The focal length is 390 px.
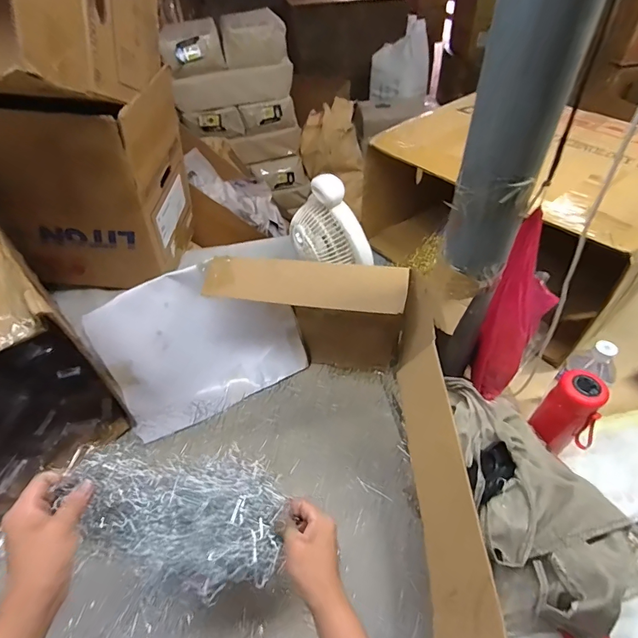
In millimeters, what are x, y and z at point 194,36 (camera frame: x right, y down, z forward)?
(-515, -1171, 1611)

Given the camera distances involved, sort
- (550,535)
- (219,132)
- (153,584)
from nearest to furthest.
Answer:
(550,535)
(153,584)
(219,132)

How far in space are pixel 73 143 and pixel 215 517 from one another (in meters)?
0.720

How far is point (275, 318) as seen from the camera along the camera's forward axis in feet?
2.787

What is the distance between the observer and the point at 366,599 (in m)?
0.576

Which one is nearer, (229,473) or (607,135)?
(229,473)

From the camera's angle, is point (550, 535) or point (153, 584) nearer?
point (550, 535)

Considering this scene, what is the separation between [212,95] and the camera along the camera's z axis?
1.766m

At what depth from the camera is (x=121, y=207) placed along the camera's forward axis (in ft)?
2.815

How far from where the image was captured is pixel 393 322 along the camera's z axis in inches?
30.93

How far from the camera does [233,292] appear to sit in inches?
27.49

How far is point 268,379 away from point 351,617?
50.0 centimetres

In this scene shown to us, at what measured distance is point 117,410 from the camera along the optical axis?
0.766 metres

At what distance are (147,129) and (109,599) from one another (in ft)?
2.867

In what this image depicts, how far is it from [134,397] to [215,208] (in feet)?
2.541

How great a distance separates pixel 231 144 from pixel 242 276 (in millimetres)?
1498

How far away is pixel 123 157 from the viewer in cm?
77.3

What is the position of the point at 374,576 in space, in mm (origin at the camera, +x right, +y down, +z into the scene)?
(85, 393, 593)

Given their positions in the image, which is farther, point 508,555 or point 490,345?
point 490,345

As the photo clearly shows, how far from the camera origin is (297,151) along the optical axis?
82.28 inches

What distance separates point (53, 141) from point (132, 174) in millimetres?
141

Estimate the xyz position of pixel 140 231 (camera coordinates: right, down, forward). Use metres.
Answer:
(-0.421, -0.207, 0.915)

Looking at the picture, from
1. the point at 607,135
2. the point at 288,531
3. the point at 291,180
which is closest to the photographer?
the point at 288,531
